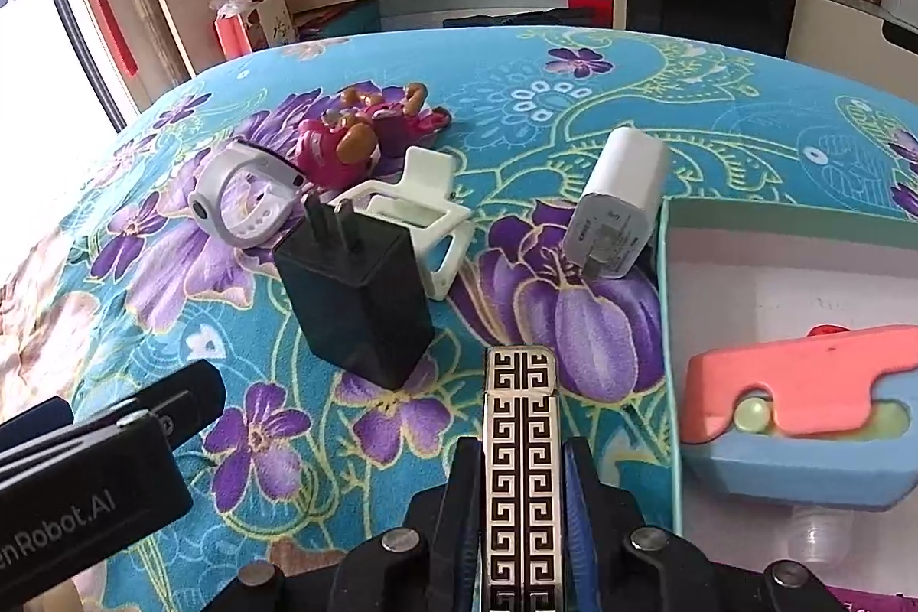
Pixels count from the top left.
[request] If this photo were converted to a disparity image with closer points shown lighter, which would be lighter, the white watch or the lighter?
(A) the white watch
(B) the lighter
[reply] (B) the lighter
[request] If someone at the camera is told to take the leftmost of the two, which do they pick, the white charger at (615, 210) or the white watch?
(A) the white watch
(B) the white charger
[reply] (A) the white watch
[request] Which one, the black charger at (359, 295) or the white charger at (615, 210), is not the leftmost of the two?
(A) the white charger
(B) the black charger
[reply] (A) the white charger
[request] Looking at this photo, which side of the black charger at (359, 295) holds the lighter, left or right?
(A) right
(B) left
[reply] (A) right
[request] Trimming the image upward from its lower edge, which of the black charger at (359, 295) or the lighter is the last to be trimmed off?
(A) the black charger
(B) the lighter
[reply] (A) the black charger
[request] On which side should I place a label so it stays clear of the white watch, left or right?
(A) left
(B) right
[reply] (B) right
